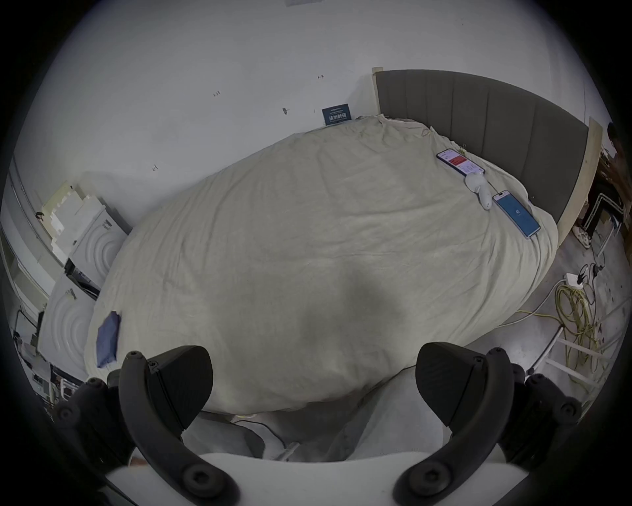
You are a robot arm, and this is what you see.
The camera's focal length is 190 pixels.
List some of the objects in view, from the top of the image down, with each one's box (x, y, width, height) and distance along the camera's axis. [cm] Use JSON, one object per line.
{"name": "dark blue box", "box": [322, 104, 30, 21], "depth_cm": 98.4}
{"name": "smartphone", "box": [436, 149, 49, 27], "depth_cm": 44.9}

